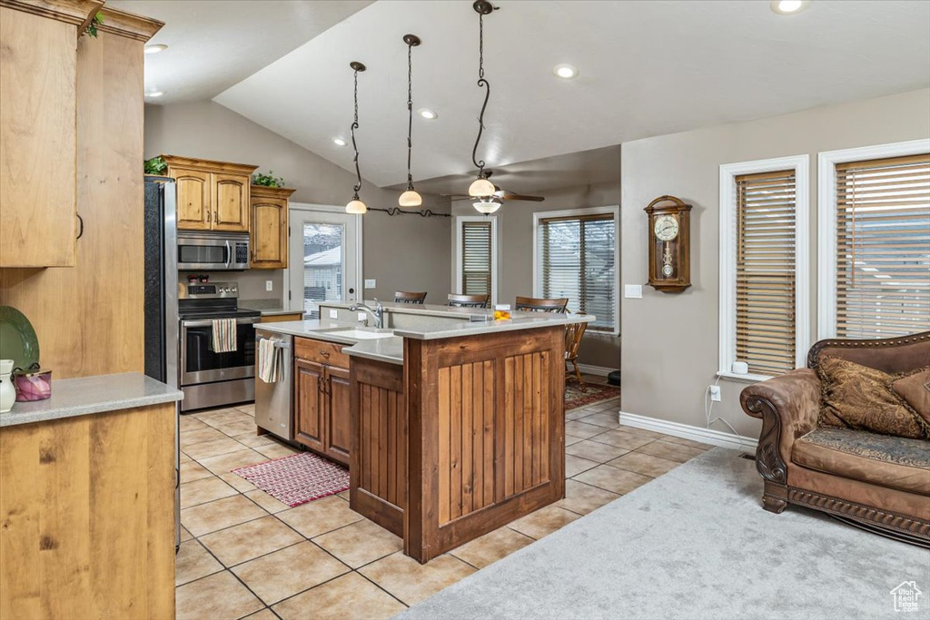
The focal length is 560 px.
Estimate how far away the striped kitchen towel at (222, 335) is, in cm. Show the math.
Endpoints: (224, 318), (224, 353)
True span ≈ 33.8 cm
Span in pixels = 353 − 318 = 35 px
Depth = focal length × true span ÷ span in pixels = 560 × 33.8 ÷ 35 = 540.8 cm
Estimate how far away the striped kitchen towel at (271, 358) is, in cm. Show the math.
Endpoints: (270, 337), (269, 383)
True span ≈ 34.6 cm
Span in pixels = √((270 − 269)² + (383 − 337)²) = 46 px
Depth = focal length × true span ÷ span in pixels = 560 × 34.6 ÷ 46 = 421.2 cm
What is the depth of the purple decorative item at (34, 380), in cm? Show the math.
Endpoints: (13, 381), (52, 381)
True span ≈ 11.7 cm
Span in pixels = 52 − 13 = 39 px
Depth = focal length × true span ÷ span in pixels = 560 × 11.7 ÷ 39 = 168.0 cm
